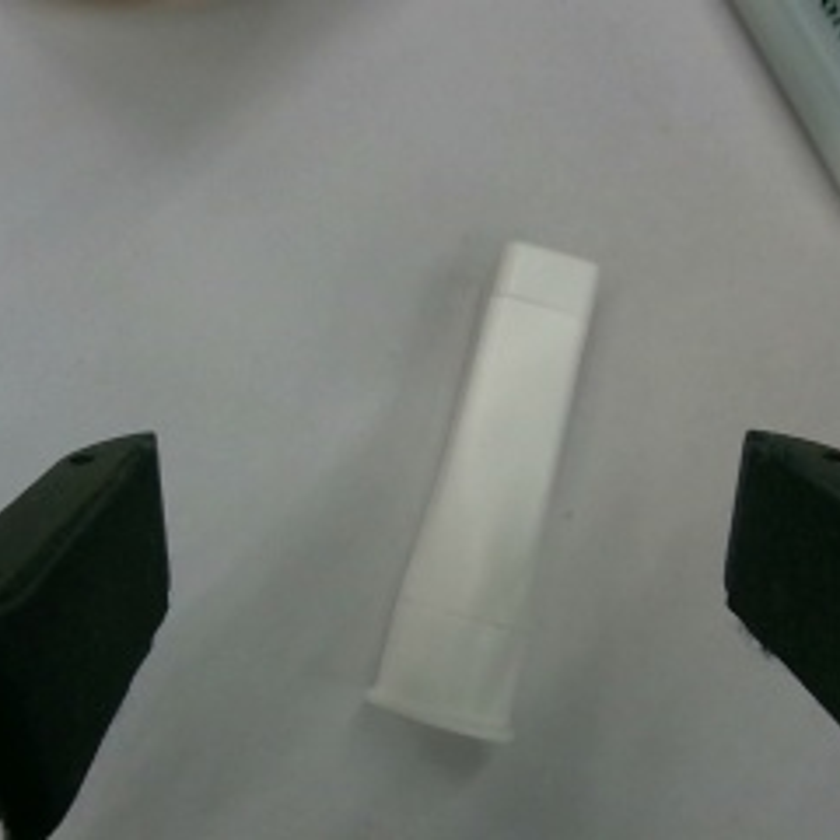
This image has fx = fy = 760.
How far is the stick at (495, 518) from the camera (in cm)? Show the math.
Physical span ≈ 9.1 cm
Edges: (437, 725), (570, 257)
Span in the image = sqrt((570 - 437)^2 + (725 - 257)^2) = 487 px
Depth = focal length * physical span / span in the image = 760 * 9.1 / 487 = 14.2 cm
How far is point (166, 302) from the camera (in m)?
0.157
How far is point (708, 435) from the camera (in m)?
0.161
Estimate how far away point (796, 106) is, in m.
0.172
